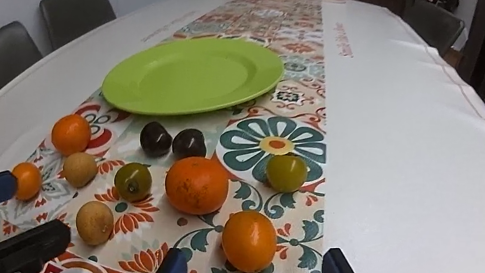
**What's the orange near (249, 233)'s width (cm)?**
3.0

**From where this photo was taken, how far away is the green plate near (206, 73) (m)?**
0.332

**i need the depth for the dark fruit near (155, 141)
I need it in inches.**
8.4

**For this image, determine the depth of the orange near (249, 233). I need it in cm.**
14.8

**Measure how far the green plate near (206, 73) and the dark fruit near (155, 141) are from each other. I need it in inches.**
6.2

